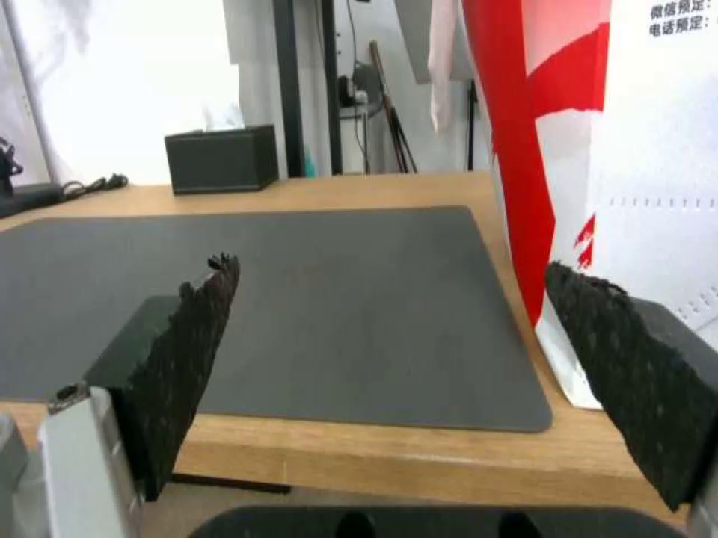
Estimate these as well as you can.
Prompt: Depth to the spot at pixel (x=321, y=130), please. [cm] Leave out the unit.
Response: 148

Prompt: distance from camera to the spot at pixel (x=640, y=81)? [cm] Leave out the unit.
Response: 18

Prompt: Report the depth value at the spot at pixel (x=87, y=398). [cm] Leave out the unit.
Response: 7

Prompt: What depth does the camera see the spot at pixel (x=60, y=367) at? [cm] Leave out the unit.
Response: 31

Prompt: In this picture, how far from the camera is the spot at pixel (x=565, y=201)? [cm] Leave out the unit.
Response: 21

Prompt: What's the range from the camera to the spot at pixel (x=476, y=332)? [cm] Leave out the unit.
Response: 30

